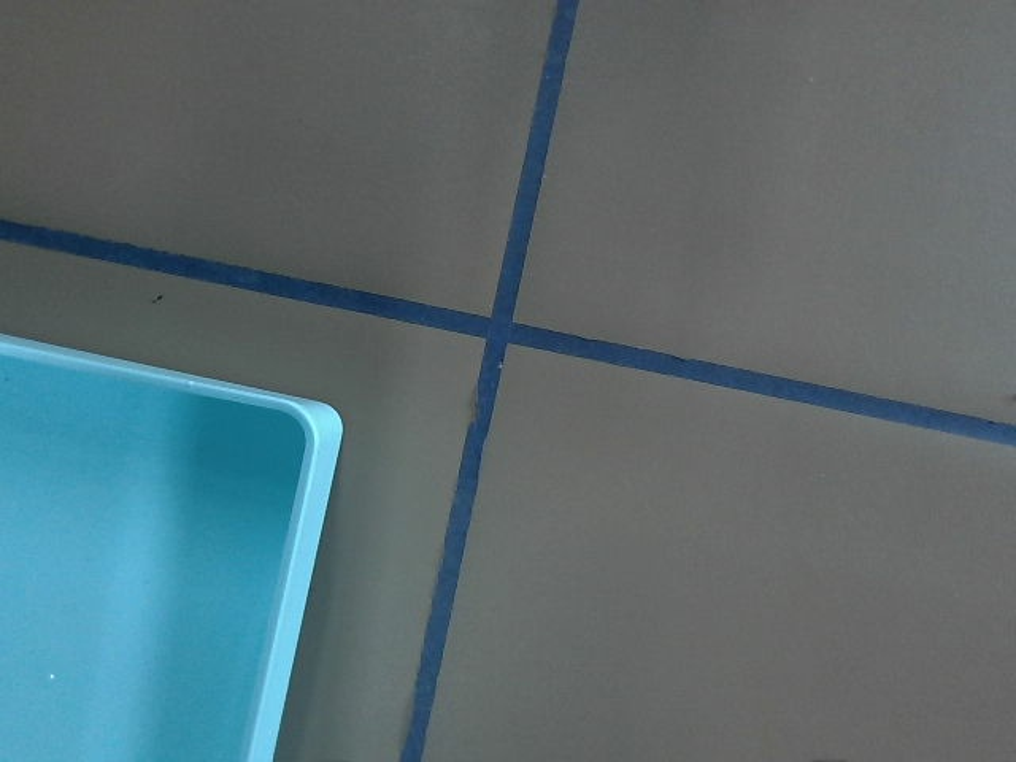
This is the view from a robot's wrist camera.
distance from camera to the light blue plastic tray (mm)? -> 346 mm.
